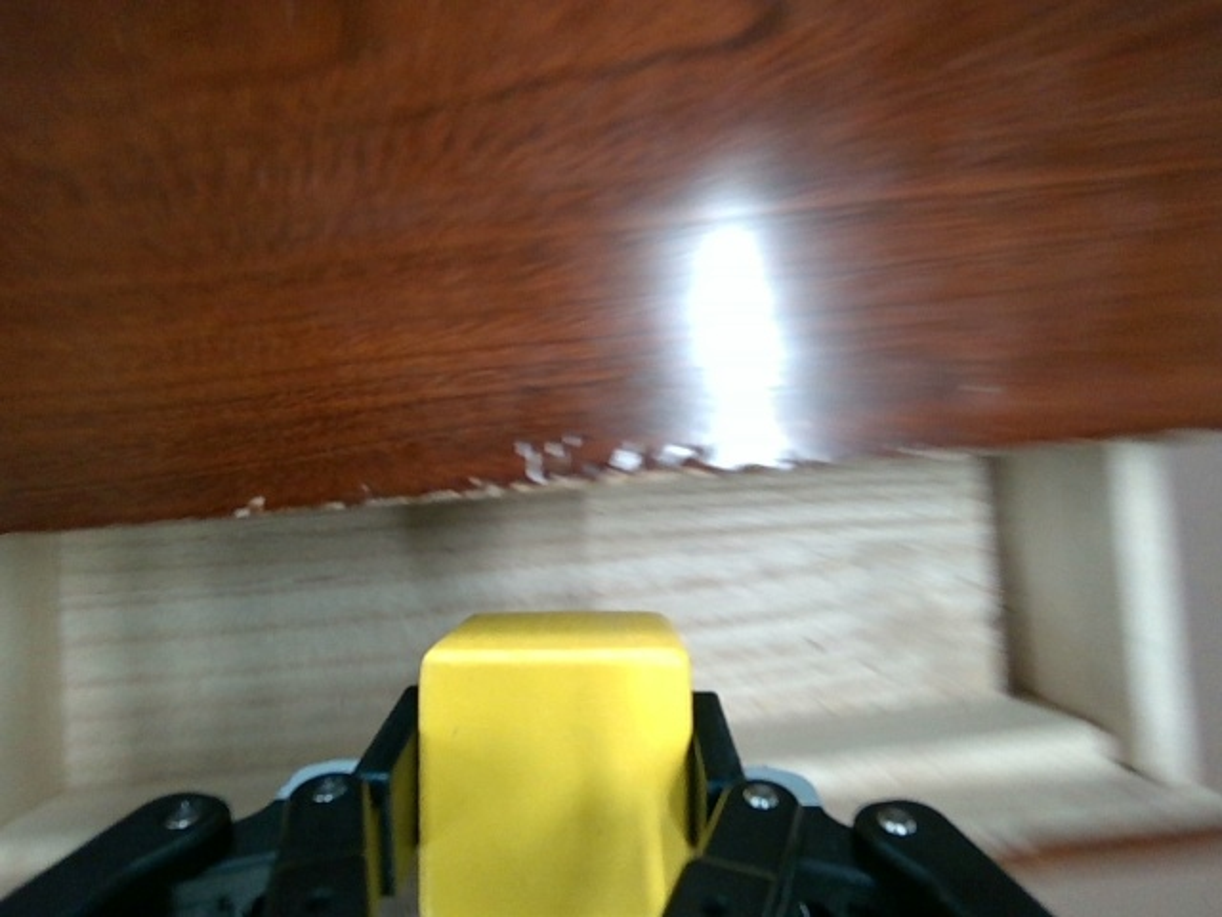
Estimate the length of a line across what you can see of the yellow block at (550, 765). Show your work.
Physical span: about 4.8 cm
Edge pixels: (421, 765), (684, 765)
Apparent span = 684 - 421 = 263 px
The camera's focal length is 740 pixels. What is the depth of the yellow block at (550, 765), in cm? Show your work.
Depth = focal length * physical span / apparent span = 740 * 4.8 / 263 = 13.5 cm
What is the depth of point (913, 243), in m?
0.16
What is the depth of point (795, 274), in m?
0.16
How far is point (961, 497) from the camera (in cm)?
24.3
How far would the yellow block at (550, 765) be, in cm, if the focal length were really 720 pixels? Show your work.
Depth = focal length * physical span / apparent span = 720 * 4.8 / 263 = 13.1 cm
